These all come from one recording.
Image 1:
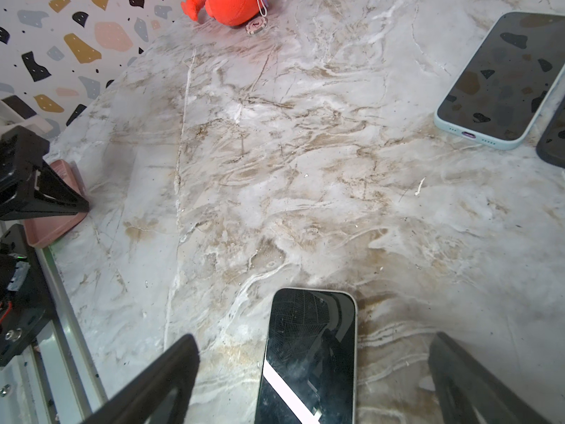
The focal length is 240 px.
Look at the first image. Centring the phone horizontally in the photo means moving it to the left.
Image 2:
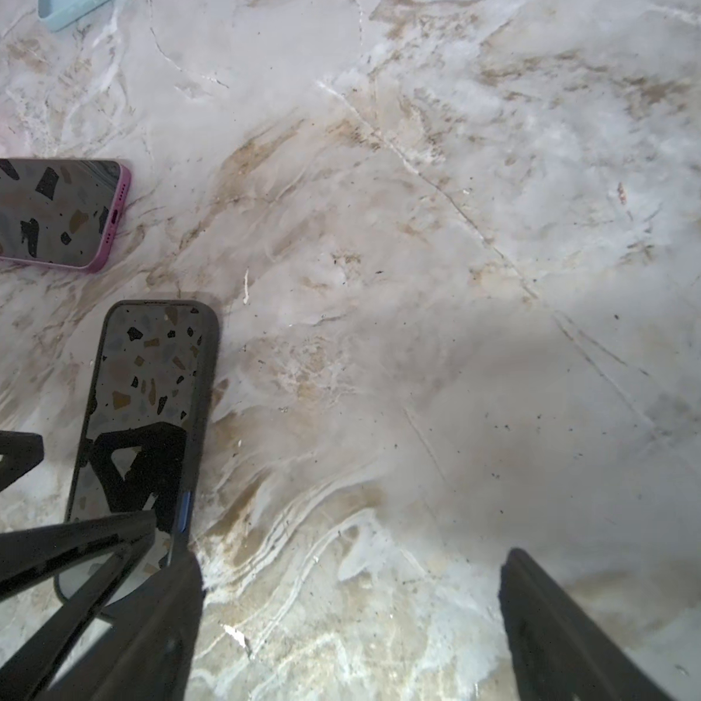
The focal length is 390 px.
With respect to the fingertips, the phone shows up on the left side of the frame.
